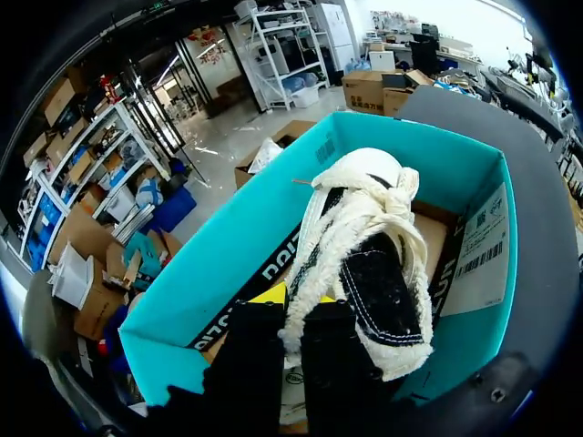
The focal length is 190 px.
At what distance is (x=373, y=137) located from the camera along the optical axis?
0.206 metres

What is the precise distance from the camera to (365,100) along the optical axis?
1537 millimetres

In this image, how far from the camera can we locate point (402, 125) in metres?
0.169

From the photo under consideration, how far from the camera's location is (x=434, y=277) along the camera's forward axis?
18.4cm

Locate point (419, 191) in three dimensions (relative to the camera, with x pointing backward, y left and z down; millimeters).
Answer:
(-219, -170, -30)

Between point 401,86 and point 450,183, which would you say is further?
point 401,86

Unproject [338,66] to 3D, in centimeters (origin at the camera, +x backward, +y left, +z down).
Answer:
(-300.0, -91.4, -298.4)

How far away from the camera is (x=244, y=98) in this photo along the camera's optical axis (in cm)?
293.2

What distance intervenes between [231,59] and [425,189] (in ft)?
11.125

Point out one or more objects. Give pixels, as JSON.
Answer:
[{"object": "black tongue", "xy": [383, 291]}, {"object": "shoe", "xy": [364, 218]}]

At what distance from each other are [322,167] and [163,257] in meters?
1.306

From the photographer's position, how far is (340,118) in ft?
0.703

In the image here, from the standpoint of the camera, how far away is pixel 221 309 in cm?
17.3

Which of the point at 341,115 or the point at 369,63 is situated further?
the point at 369,63

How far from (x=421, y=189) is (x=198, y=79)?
3.325 m

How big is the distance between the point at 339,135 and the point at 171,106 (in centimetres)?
337.7

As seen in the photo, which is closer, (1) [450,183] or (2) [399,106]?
(1) [450,183]

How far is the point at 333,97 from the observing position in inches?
104.46
